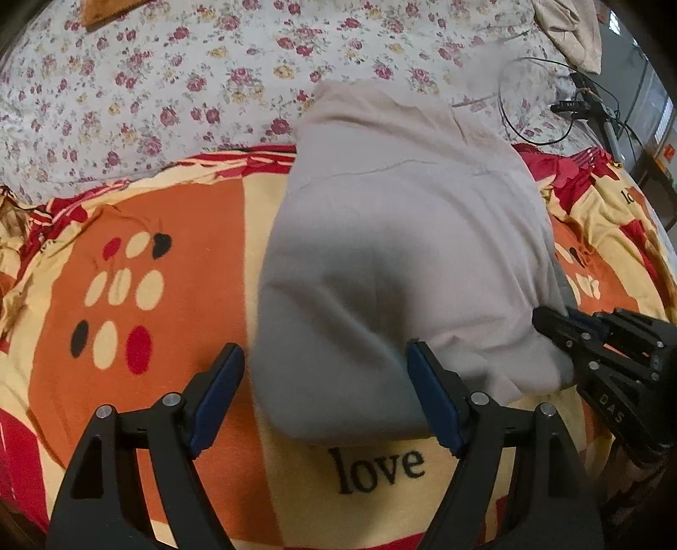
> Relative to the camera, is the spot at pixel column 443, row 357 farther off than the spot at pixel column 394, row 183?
Nope.
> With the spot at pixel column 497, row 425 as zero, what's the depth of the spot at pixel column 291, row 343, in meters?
0.056 meters.
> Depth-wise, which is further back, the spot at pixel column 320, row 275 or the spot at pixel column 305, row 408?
The spot at pixel column 320, row 275.
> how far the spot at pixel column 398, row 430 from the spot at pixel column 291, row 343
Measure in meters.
0.062 meters.
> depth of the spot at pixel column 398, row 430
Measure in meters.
0.097 meters.
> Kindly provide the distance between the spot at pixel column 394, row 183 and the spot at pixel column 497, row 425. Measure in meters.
0.135 meters.
